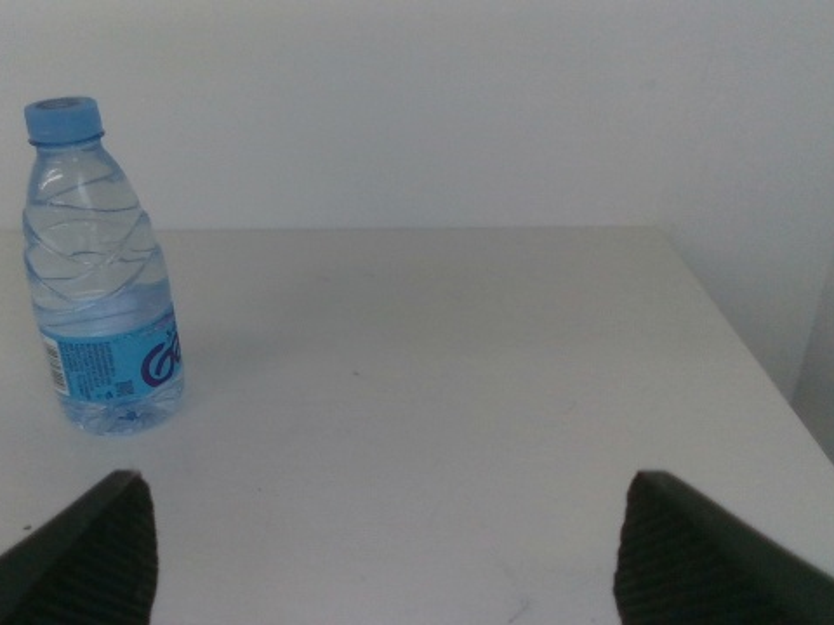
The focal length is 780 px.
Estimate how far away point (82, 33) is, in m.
0.589
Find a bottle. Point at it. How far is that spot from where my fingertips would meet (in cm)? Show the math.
Where the fingertips would meet: pixel (392, 521), depth ≈ 11.9 cm
Bottle: pixel (103, 269), depth ≈ 36.4 cm
Forward = object depth − fingertip depth = 36.4 − 11.9 = 24.5 cm
Right of the fingertips ≈ -12.0 cm
Down from the fingertips ≈ -5.1 cm
Total distance = √(forward² + right² + down²) = √(24.5² + (-12.0)² + (-5.1)²) = 27.8 cm
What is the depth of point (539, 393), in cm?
43.0
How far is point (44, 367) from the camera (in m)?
0.470
